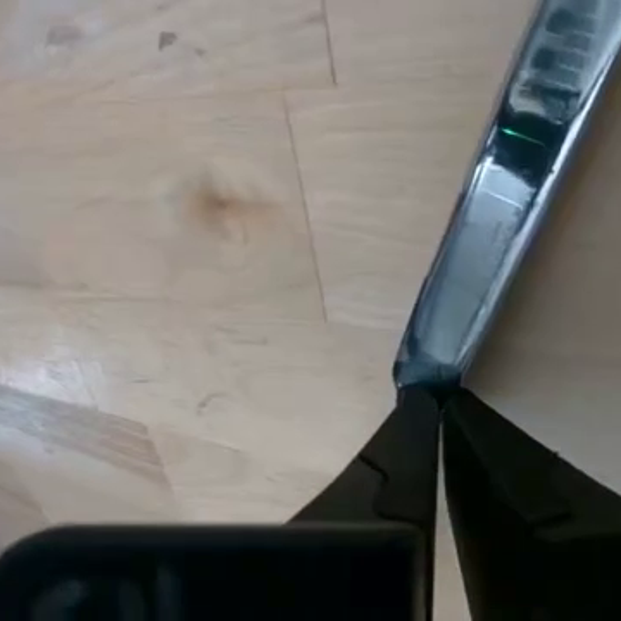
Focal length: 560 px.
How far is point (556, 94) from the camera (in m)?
0.083
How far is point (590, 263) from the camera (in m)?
0.095
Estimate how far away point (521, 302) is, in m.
0.102
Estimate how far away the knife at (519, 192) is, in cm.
8.8
